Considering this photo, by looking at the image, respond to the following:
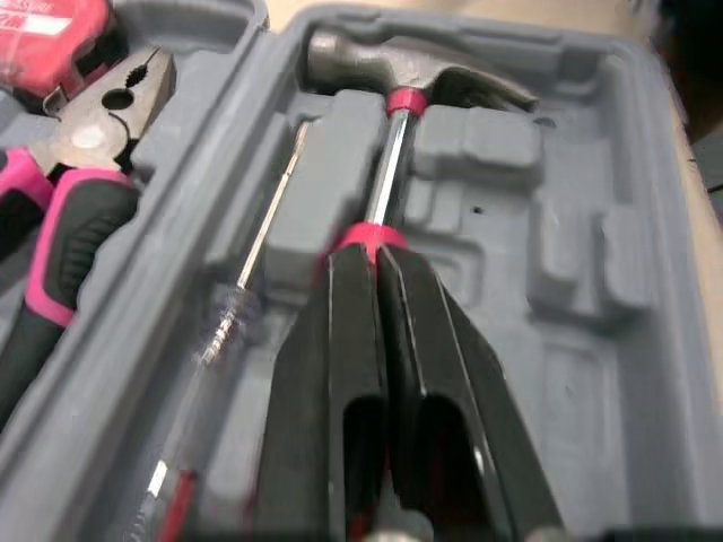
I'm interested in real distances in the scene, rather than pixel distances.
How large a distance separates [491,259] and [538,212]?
1.8 cm

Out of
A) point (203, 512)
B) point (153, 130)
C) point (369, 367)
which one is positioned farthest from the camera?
point (153, 130)

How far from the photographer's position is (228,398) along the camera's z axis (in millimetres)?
98

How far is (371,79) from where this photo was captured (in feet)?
0.472

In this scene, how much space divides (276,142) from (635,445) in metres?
0.115

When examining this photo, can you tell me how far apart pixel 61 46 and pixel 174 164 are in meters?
0.069

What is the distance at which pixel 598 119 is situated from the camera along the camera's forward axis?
0.472ft

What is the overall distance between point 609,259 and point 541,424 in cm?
4.3

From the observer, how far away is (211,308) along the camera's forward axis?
0.350ft

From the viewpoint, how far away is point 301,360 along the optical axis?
6.5 centimetres

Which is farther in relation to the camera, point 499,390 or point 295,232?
point 295,232

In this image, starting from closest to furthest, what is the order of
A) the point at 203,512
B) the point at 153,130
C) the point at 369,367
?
the point at 369,367, the point at 203,512, the point at 153,130

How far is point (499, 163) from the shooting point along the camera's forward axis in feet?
0.402

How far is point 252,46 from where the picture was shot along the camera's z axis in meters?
0.145

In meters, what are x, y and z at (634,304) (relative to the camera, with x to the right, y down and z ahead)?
(0.061, 0.008, 0.099)

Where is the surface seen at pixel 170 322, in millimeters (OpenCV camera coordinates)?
(-42, 11, 97)

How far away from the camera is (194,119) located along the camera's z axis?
12.6 centimetres

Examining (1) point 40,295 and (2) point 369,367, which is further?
(1) point 40,295

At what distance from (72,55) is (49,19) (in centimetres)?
1.9

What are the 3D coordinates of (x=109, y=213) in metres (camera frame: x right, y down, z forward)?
(-0.064, -0.015, 0.112)

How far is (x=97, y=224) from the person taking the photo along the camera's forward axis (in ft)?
0.361

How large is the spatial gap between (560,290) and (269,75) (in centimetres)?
10.4

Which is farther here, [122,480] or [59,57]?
[59,57]
